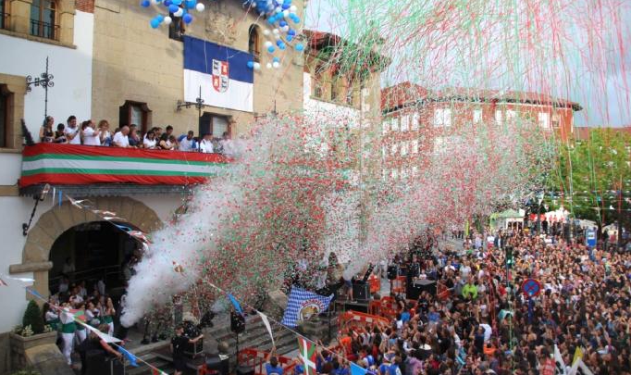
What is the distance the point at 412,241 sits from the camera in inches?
826

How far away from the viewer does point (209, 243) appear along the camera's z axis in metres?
13.7

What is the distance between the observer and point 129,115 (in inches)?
618

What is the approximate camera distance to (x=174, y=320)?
44.6ft

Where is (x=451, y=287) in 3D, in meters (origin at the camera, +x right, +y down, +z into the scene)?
(4.53, 3.34, 17.58)

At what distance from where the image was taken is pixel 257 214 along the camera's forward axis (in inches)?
552

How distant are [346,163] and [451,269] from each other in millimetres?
5364

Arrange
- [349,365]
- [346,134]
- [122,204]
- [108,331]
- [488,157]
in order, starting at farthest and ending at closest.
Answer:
[488,157] > [346,134] > [122,204] > [108,331] > [349,365]

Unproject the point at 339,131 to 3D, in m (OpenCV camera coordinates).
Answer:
(0.84, -1.98, 18.72)

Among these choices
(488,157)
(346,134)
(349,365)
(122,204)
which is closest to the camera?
(349,365)

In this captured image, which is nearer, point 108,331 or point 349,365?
point 349,365

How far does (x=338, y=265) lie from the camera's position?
19749 mm

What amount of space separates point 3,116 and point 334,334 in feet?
34.9

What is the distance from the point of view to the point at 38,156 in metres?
12.1

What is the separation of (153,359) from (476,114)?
21.8 meters

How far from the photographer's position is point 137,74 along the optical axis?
1561cm

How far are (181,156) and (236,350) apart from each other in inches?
221

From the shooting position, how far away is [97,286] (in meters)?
16.7

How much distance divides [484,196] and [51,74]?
19.4m

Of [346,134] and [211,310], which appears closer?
[211,310]

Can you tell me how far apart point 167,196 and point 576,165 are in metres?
24.7

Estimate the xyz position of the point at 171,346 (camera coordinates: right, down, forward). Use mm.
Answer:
(-3339, 3693, 12186)

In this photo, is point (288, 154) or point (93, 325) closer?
point (93, 325)
